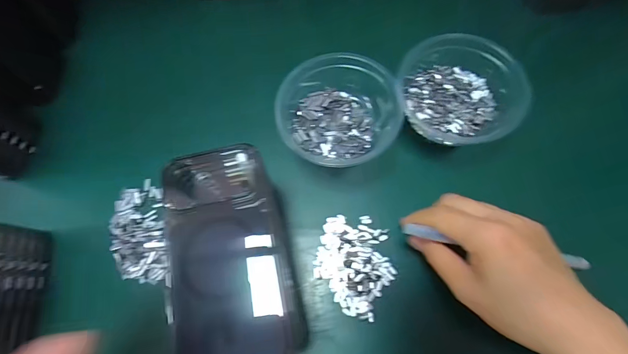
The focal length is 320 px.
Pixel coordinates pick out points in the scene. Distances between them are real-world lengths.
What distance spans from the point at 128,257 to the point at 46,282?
0.075 m

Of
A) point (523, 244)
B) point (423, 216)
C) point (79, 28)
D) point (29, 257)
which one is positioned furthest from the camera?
point (79, 28)

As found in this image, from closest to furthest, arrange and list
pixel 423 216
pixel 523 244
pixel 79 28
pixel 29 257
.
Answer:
1. pixel 523 244
2. pixel 423 216
3. pixel 29 257
4. pixel 79 28

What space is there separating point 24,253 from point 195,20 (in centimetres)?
34.0

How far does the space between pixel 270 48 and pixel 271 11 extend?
0.051 metres

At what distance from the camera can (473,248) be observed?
21.6 cm

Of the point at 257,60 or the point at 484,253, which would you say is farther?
the point at 257,60

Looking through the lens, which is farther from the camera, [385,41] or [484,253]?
[385,41]

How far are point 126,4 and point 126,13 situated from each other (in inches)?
0.42

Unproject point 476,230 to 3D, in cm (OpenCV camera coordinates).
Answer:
(10.8, 3.6, 21.4)

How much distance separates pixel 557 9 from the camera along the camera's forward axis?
0.362 m

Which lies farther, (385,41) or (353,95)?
(385,41)

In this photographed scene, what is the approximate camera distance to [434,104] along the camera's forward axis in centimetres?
31.4

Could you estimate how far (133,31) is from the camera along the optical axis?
409 mm

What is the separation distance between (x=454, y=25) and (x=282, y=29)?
0.234 meters

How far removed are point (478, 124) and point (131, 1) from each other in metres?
0.430

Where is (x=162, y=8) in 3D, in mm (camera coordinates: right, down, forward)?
(-199, -221, 424)

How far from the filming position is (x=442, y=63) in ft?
1.073

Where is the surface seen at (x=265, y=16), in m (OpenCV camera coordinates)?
(-0.071, -0.232, 0.467)

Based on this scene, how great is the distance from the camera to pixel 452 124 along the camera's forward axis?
1.015 feet

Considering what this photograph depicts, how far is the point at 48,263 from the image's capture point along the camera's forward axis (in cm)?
29.4

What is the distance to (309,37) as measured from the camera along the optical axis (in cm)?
47.0

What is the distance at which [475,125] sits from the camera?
1.022ft
